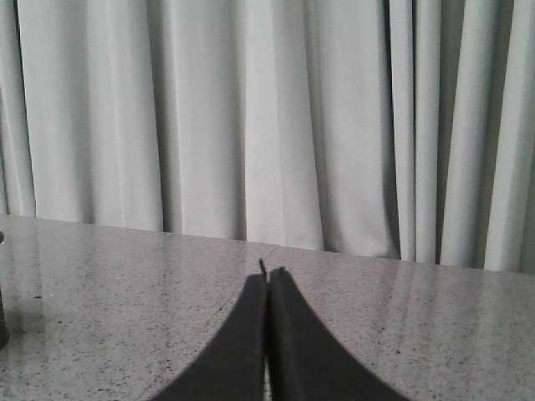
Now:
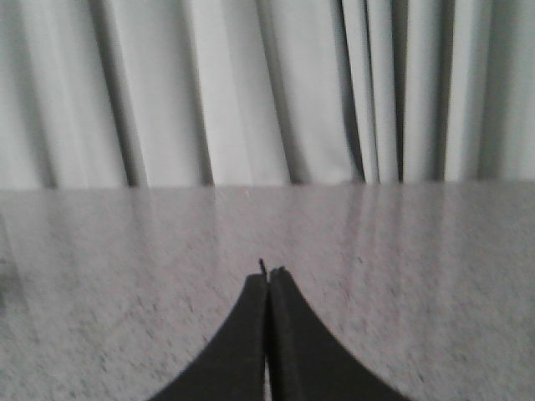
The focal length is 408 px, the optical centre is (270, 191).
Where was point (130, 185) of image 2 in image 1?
[165, 231]
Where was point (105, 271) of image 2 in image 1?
[132, 318]
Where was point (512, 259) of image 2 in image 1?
out of view
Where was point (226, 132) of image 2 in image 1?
[265, 190]
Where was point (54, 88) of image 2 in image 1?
[109, 130]
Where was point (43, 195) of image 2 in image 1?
[80, 229]
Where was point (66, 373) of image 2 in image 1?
out of view
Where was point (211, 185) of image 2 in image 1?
[242, 240]
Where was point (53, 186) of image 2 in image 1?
[91, 223]
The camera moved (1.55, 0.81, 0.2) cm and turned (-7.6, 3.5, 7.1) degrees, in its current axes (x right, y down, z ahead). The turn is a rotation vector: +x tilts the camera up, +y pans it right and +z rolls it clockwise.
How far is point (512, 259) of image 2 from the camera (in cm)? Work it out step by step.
Match in image 1: out of view, so can't triangulate
Depth by eye ≈ 35.8 cm
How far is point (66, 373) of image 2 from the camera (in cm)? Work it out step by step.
Match in image 1: out of view, so can't triangulate
Depth by eye ≈ 26.3 cm
